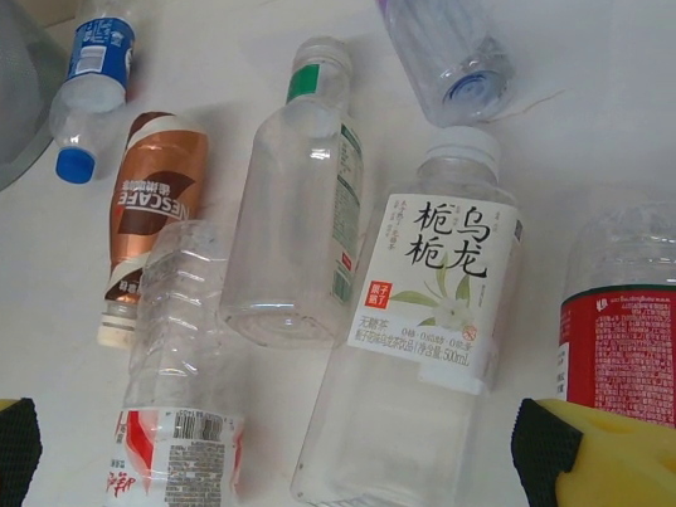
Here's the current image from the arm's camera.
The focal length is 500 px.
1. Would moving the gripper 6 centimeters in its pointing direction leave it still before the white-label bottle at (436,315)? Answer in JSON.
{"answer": true}
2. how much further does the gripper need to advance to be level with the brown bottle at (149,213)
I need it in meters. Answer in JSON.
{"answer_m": 0.239}
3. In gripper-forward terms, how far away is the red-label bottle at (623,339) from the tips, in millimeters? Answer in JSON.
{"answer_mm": 70}
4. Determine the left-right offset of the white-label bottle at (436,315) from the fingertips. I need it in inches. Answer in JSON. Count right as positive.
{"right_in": 2.7}
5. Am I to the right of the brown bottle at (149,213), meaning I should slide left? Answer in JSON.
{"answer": true}
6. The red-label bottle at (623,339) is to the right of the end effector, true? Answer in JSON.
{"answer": true}
